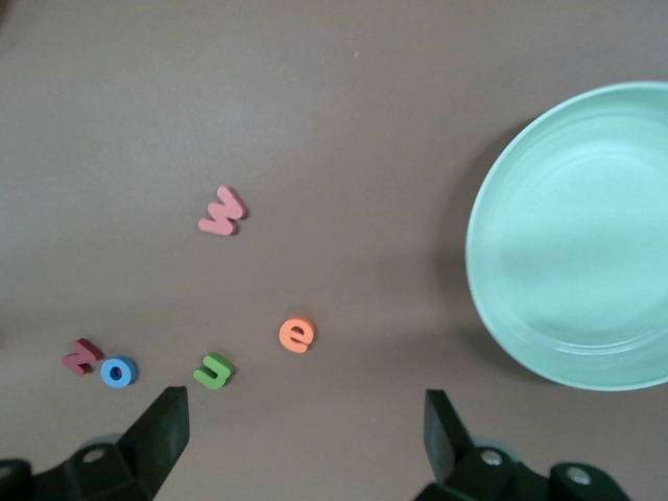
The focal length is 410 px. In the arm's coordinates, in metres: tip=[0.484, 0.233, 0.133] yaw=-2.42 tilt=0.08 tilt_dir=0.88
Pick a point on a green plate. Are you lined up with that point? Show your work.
Green plate: pixel (567, 239)
Spot straight below the gripper: (336, 307)
Gap right in the image ≈ 0.161 m
Gap up in the image ≈ 0.051 m
Image right, in the arm's axes = (cos(yaw), sin(yaw)) = (cos(-2.42), sin(-2.42)) = (-0.751, -0.661)
Image up, in the arm's axes = (-sin(yaw), cos(yaw)) = (0.661, -0.751)
Move = gap right × image right + gap up × image up = 0.161 × (-0.751, -0.661) + 0.051 × (0.661, -0.751) = (-0.087, -0.145) m
New position = tip + move = (0.484, 0.233) + (-0.087, -0.145) = (0.397, 0.088) m
Length of the move = √((-0.087)² + (-0.145)²) = 0.169 m
Lined up (within 0.02 m)? 0.169 ≥ 0.02, so no
